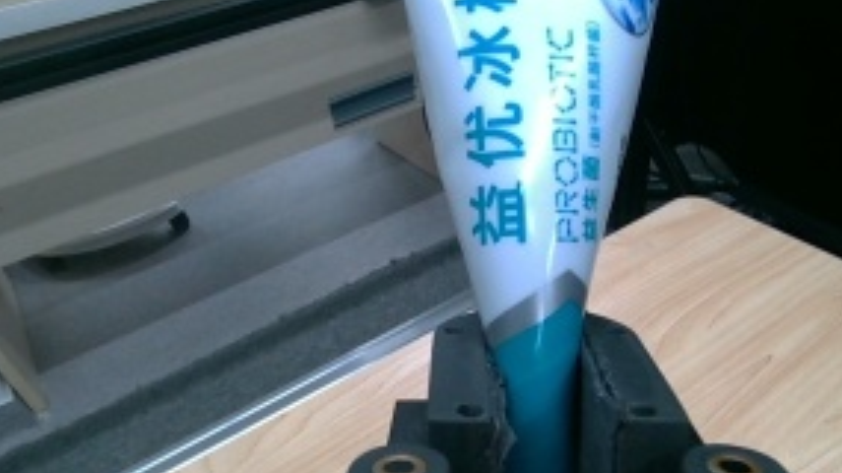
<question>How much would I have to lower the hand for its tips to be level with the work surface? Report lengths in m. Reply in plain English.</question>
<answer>To bring its tips level with the work surface, the hand must descend 0.246 meters.</answer>
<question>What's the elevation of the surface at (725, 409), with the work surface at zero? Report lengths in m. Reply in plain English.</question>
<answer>Relative to the work surface, the height of the surface at (725, 409) is 0.000 meters.</answer>
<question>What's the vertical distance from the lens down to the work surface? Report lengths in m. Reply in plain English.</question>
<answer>The camera is 0.326 meters above the work surface.</answer>
